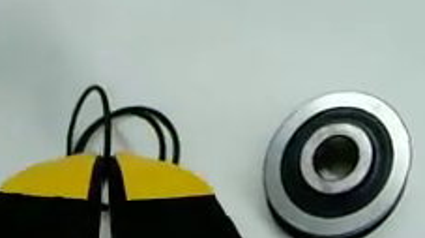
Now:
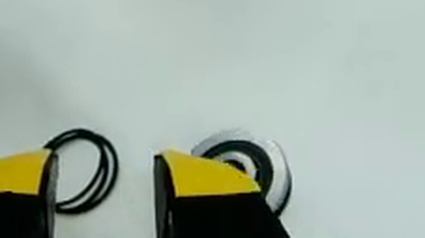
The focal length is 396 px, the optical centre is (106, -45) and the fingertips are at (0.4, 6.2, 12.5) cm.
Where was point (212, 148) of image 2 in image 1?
[309, 120]
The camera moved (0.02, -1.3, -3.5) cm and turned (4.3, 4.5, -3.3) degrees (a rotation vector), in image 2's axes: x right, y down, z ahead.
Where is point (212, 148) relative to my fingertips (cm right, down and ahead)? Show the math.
Same point in image 1: (309, 120)
Lens distortion: too large to triangulate
Depth by eye ≈ 13.3 cm
Right of the camera ≈ 4.0 cm
Down from the camera ≈ 7.3 cm
Offset = (right, down, depth) - fingertips = (4.0, 7.3, 13.3) - (0.4, 6.2, 12.5) = (3.6, 1.1, 0.8) cm
Is that point where the fingertips would close? maybe
